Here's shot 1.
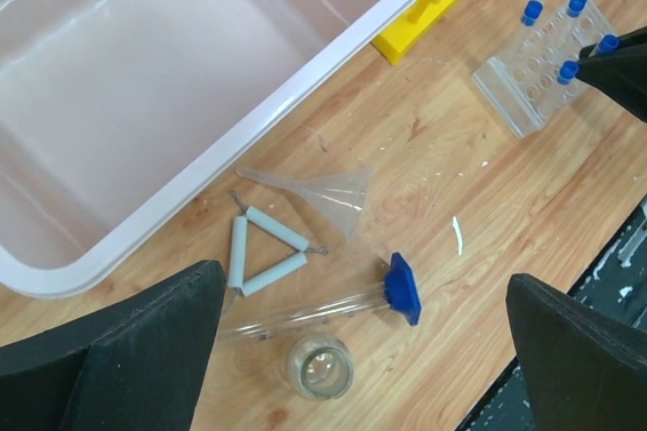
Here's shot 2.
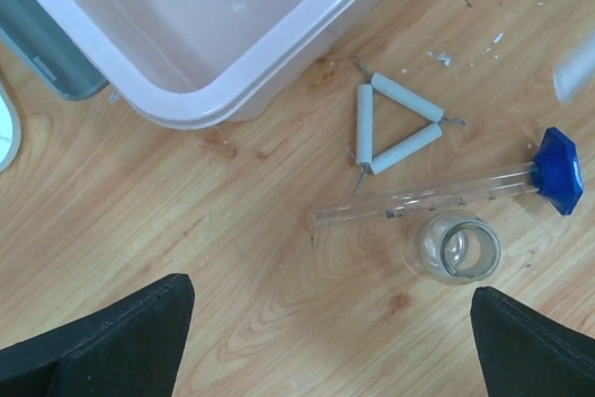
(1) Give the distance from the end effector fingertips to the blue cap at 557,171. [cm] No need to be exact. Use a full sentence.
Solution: From the fingertips, the distance to the blue cap at 557,171 comes to 22cm.
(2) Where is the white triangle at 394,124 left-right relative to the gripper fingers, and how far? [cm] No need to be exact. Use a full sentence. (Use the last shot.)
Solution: The off-center distance of the white triangle at 394,124 from the gripper centerline is 4cm right.
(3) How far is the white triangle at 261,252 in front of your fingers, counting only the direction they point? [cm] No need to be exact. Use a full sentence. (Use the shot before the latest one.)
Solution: Counting only the direction the gripper points, the white triangle at 261,252 is ahead of the jaw tips by 14cm.
